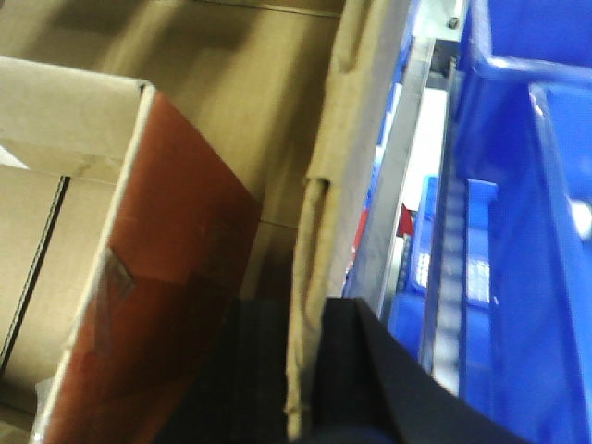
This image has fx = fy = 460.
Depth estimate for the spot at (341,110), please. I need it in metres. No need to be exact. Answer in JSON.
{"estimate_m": 0.10}
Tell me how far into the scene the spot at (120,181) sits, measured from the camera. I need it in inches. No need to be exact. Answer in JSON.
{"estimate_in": 6}
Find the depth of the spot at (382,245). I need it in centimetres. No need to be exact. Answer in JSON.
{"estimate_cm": 52}
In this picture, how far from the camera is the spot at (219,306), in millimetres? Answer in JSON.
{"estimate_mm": 262}
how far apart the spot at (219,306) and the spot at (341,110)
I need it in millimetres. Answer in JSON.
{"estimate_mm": 188}
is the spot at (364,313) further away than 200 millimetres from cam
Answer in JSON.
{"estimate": false}
